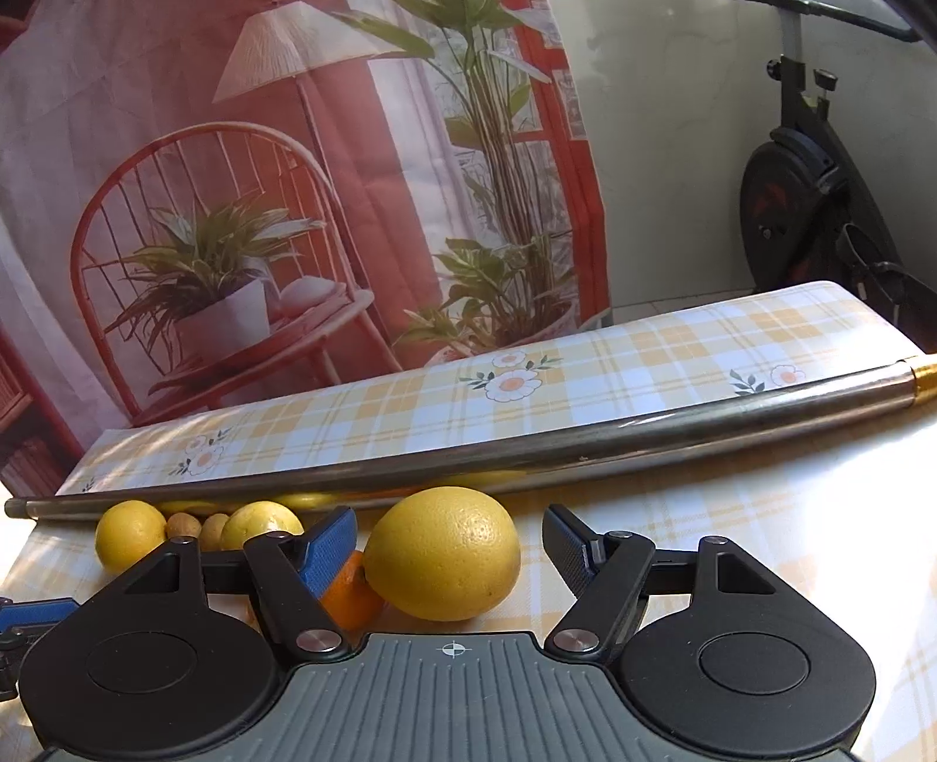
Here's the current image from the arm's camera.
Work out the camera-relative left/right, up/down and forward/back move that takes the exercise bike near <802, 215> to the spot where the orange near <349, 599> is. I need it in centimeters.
left 78.8 cm, then down 48.9 cm, then back 46.6 cm
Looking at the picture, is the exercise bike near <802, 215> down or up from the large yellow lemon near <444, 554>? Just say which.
up
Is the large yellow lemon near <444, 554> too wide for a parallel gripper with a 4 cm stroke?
yes
